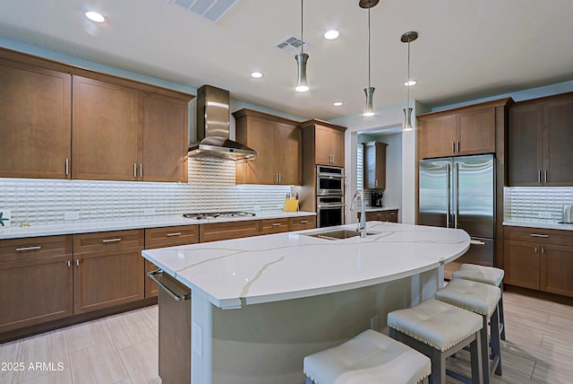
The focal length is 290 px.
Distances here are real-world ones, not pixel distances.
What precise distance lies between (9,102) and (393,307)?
360cm

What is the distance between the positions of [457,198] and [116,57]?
14.7 feet

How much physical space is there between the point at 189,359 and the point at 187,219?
222cm

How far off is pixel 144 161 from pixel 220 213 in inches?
51.5

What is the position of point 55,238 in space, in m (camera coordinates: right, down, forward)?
(-2.03, 0.41, 2.55)

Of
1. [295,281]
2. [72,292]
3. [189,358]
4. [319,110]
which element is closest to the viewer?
[295,281]

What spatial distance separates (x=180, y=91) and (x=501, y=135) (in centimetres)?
418

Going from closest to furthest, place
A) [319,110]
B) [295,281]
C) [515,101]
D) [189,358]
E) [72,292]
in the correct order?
[295,281]
[189,358]
[72,292]
[515,101]
[319,110]

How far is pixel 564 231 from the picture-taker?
325cm

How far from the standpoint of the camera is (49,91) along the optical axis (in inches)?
106

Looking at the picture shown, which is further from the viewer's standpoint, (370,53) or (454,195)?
(454,195)

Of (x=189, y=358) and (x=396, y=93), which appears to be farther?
(x=396, y=93)

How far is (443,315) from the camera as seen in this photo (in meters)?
1.55

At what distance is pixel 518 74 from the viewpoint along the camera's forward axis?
342 centimetres

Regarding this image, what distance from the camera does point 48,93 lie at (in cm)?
269

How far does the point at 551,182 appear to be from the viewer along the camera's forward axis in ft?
11.6

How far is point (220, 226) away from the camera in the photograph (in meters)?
3.60

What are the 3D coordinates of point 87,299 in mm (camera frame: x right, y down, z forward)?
(-1864, 1001, 2713)

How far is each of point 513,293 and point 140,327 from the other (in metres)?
4.29

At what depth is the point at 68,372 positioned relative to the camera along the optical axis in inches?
79.4

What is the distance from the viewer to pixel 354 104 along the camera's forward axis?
4688 millimetres

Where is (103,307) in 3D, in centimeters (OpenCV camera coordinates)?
(-177, 111, 279)

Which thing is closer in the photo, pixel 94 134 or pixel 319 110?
pixel 94 134
